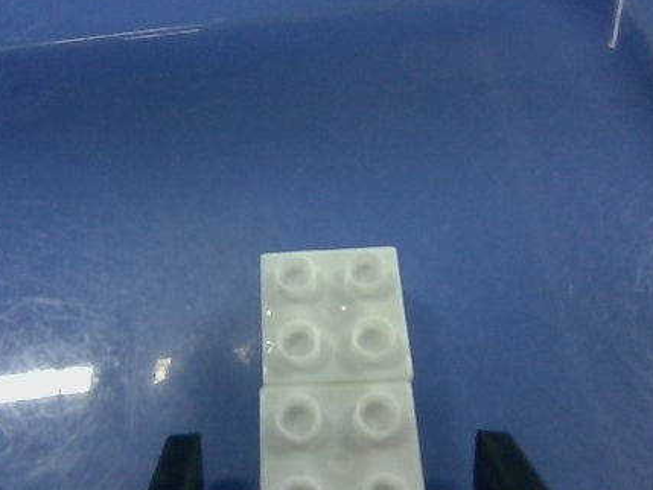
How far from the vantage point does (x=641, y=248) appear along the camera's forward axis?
0.619 ft

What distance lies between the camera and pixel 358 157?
204 millimetres

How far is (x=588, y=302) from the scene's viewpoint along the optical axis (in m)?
0.181

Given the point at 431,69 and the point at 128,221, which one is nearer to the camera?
the point at 128,221

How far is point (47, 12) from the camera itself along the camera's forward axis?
0.219 m

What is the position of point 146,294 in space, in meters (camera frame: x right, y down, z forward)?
(-0.047, 0.013, 0.182)

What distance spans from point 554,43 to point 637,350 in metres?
0.104

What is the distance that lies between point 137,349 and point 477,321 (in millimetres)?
85

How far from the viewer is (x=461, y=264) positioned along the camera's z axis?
18.7cm

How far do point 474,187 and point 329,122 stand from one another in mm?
47

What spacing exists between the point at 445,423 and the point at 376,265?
40mm

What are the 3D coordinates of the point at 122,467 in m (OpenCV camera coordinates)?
(-0.046, 0.051, 0.160)

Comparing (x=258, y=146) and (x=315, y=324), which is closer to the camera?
(x=315, y=324)

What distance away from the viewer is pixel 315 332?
0.502 ft

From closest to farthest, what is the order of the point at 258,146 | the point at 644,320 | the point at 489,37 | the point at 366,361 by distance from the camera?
the point at 366,361 < the point at 644,320 < the point at 258,146 < the point at 489,37

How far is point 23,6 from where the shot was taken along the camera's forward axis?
216 millimetres

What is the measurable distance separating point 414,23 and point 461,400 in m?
0.126

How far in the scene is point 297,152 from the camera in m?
0.204

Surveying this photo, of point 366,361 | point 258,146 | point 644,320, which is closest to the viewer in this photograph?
point 366,361

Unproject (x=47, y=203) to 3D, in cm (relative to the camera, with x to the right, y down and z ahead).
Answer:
(-7.9, -1.2, 19.6)

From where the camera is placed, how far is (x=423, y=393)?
6.68 inches

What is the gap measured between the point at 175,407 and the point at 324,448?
0.141ft

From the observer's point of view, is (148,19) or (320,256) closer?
(320,256)
